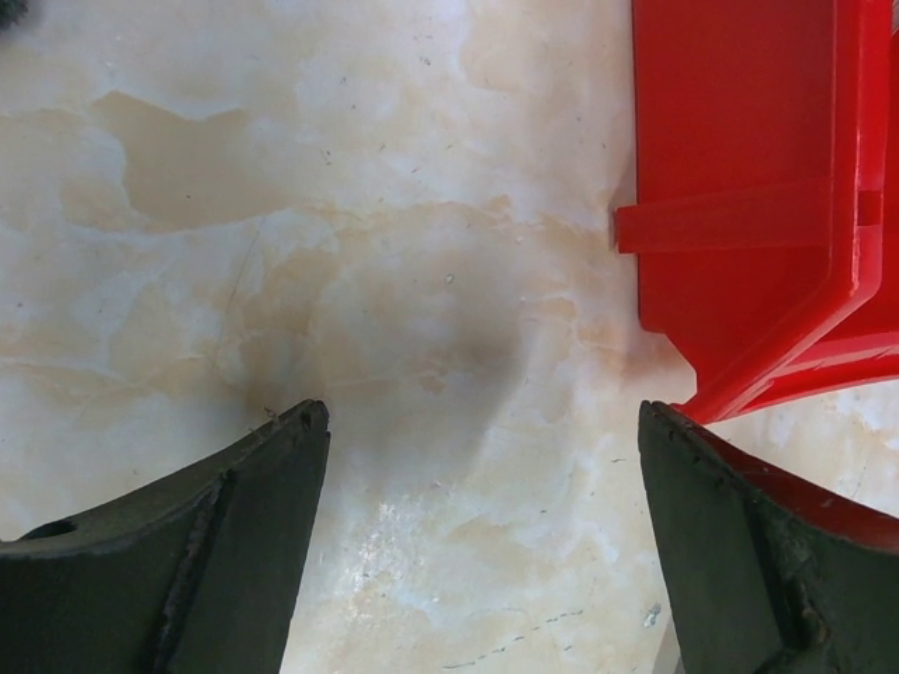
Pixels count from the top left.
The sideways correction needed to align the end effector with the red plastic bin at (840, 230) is 2.9 in to the right.
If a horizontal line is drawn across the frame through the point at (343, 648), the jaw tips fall above it.
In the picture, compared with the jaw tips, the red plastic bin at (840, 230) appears higher.
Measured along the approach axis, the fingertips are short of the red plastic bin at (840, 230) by 0.6 in.
